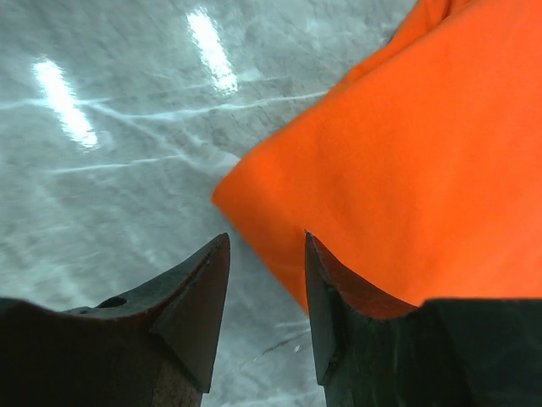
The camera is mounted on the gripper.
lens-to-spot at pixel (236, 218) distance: 160 mm
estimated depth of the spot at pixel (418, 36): 164 mm
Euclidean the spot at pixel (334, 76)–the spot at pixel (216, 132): 67 mm
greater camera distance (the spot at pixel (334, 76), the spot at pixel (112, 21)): The spot at pixel (334, 76)
